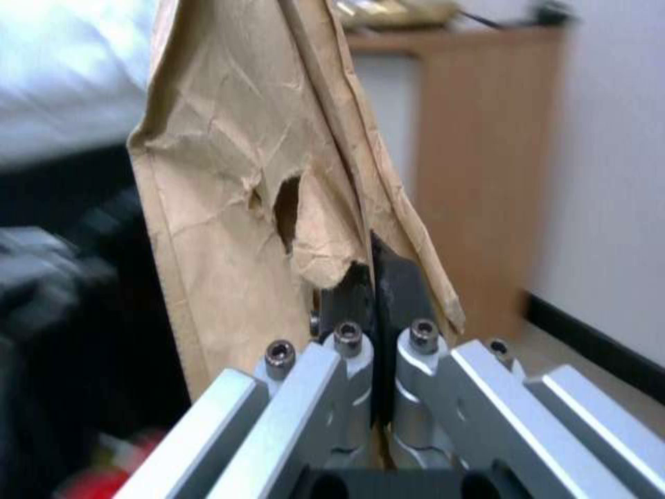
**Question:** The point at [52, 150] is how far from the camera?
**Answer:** about 0.509 m

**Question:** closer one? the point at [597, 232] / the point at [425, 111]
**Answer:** the point at [425, 111]

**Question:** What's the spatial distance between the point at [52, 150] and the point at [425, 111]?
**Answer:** about 0.543 m

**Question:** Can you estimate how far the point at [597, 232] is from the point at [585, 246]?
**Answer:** about 0.028 m

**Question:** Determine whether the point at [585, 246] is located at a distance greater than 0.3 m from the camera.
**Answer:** yes

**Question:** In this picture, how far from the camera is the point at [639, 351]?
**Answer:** about 0.588 m

